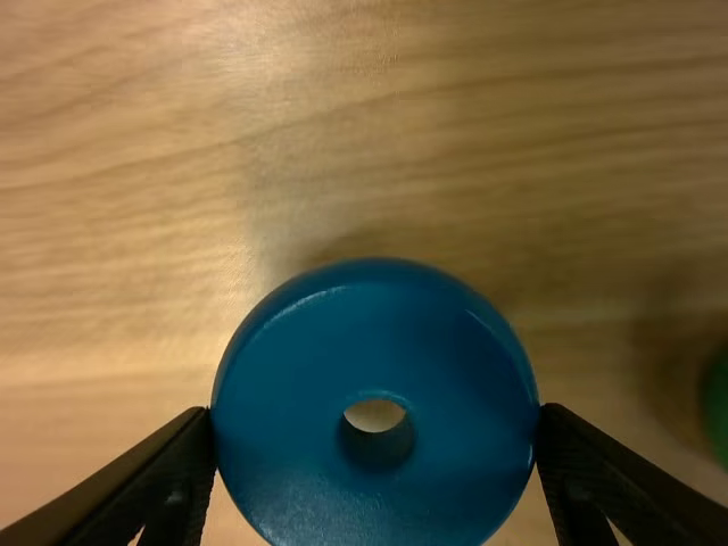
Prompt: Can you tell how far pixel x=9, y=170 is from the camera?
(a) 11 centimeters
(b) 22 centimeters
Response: a

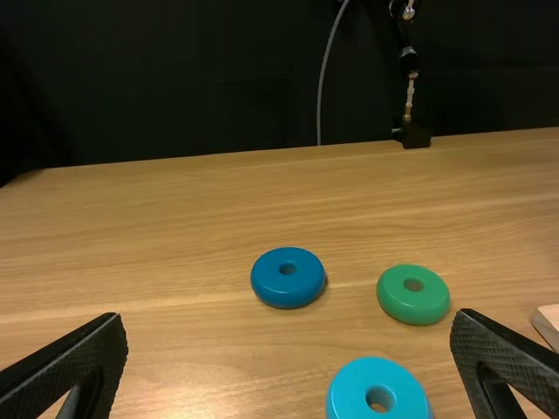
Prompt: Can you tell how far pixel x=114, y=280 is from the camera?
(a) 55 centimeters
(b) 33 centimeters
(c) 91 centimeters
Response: b

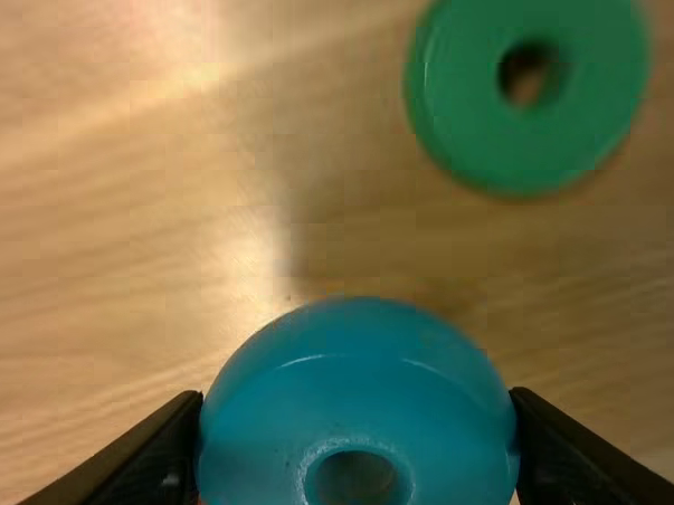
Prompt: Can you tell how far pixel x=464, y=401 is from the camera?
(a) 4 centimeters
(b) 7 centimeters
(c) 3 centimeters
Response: b

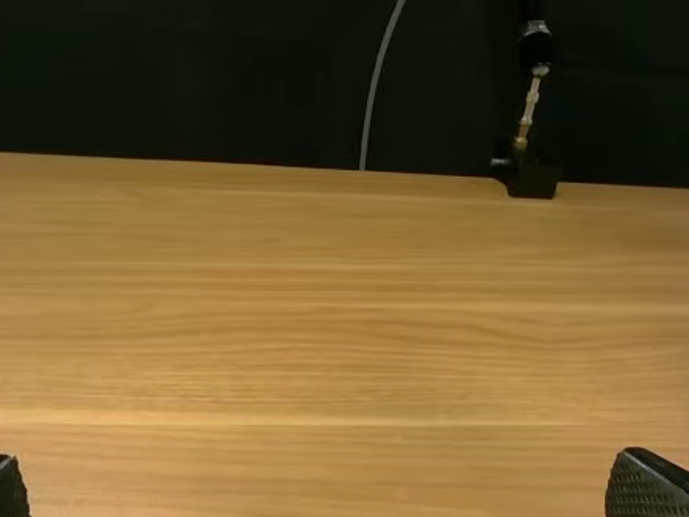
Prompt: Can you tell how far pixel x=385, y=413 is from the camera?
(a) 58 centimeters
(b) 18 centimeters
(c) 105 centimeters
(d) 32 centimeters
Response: d

